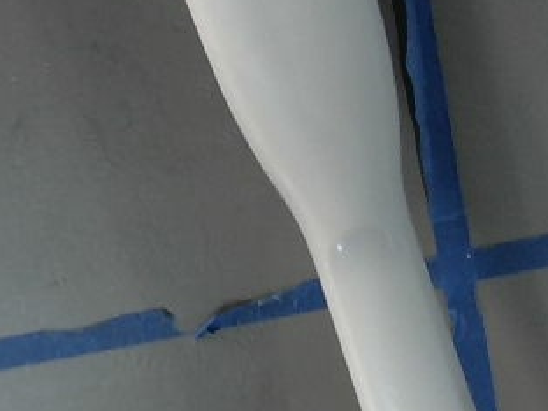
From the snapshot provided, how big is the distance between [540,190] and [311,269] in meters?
0.067

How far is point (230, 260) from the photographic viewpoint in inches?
9.25

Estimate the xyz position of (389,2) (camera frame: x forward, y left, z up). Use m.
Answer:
(0.218, -0.031, 0.054)

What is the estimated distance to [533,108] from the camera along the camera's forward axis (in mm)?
224

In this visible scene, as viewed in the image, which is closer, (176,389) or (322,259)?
(322,259)

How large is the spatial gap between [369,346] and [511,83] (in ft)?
0.299

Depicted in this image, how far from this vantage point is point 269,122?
0.175 meters

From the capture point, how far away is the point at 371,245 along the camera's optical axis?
17.3 cm

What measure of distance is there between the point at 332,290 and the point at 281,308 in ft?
0.204

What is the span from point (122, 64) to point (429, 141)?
87mm

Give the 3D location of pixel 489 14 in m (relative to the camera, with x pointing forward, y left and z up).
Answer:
(0.219, -0.057, 0.051)

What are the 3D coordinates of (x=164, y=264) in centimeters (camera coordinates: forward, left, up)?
(23.6, 3.2, -1.7)

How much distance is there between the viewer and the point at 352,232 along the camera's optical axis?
0.572 ft

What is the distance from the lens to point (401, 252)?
17.3 cm

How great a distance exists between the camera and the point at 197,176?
22.9 centimetres

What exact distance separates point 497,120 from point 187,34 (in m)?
0.088

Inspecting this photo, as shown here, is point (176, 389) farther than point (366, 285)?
Yes

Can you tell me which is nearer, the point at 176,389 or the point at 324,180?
the point at 324,180

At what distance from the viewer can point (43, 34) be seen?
0.221 metres

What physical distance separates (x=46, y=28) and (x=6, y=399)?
0.366ft

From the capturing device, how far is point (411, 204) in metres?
0.230
